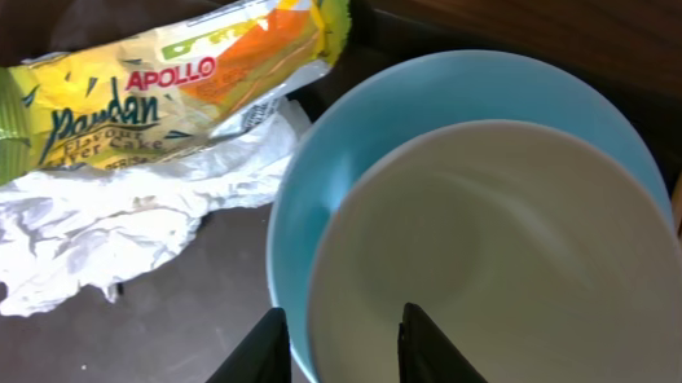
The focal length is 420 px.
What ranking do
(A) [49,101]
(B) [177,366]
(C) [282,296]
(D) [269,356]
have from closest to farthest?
(D) [269,356] → (C) [282,296] → (A) [49,101] → (B) [177,366]

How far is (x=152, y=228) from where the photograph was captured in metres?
0.149

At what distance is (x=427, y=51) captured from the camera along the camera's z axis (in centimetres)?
17.1

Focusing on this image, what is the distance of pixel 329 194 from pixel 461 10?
0.100 m

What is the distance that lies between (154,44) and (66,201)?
64 mm

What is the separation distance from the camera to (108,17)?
0.541 feet

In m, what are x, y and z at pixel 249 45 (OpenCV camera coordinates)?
(-0.033, -0.053, 0.151)

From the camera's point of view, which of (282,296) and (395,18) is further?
(395,18)

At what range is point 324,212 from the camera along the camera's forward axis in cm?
13.3

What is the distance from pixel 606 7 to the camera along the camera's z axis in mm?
174

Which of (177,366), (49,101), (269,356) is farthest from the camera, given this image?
(177,366)

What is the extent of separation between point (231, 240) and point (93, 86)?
0.248ft

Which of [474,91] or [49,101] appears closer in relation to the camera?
[474,91]

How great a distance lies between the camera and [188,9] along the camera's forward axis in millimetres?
167

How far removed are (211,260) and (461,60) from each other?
119 millimetres

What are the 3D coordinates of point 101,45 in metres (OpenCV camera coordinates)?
(-0.095, -0.058, 0.165)

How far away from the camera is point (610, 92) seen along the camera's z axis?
0.572 ft

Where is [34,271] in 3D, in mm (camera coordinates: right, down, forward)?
(-108, 28, 146)

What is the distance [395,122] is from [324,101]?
48 mm

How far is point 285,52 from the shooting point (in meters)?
0.144

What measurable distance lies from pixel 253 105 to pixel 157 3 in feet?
0.237

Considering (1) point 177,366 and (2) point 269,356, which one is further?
(1) point 177,366

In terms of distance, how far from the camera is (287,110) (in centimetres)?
14.3
